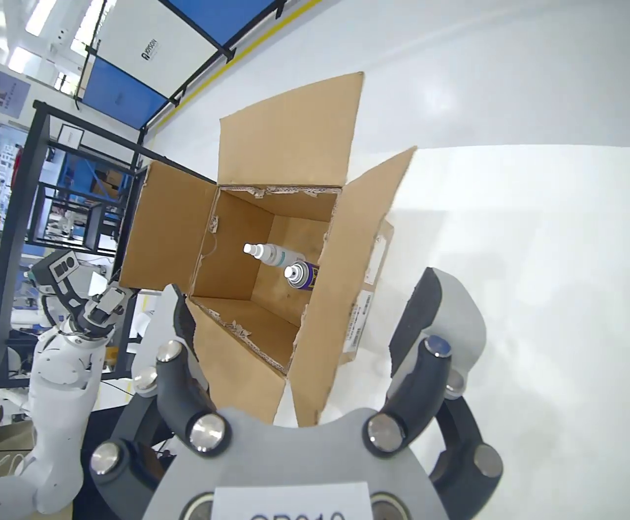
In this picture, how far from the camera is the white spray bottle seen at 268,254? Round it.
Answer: 0.41 m
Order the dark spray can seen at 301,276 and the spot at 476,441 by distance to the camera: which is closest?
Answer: the spot at 476,441
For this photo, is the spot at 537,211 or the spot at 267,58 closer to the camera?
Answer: the spot at 537,211
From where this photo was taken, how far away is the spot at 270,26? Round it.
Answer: 2.14 m
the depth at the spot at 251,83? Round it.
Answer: 2.15 m
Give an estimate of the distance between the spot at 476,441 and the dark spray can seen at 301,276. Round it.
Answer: 0.31 m
